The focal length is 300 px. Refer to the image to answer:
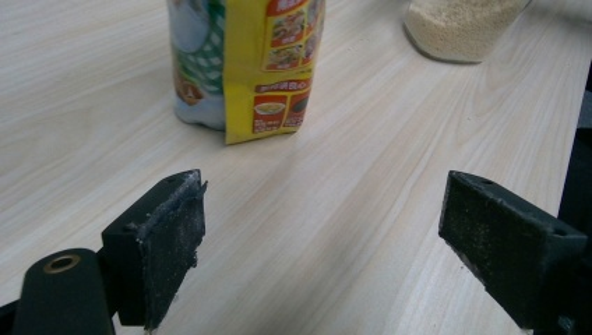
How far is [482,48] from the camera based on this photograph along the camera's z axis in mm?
251

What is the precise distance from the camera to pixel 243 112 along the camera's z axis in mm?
155

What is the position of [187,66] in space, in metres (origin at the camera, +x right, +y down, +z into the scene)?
(-0.051, -0.048, 0.141)

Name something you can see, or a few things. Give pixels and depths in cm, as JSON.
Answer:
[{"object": "pouch", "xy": [243, 63], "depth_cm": 13.0}]

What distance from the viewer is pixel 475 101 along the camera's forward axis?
9.28 inches

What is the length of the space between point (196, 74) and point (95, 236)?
0.087 metres

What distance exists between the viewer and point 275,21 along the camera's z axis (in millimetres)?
115

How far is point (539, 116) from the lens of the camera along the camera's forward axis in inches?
9.32

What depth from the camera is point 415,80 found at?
0.239m

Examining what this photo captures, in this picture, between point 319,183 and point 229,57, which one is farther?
point 319,183

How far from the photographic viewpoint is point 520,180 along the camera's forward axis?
0.194 meters

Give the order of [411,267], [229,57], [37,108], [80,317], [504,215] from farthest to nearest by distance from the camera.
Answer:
[37,108] > [411,267] > [229,57] > [504,215] > [80,317]

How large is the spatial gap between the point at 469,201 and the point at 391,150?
11.2 cm

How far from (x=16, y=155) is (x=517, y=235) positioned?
21.0cm

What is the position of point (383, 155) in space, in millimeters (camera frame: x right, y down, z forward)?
(54, -8, 189)

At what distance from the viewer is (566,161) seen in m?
0.212

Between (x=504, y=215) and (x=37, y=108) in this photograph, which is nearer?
(x=504, y=215)

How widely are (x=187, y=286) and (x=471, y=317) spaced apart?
5.12 inches
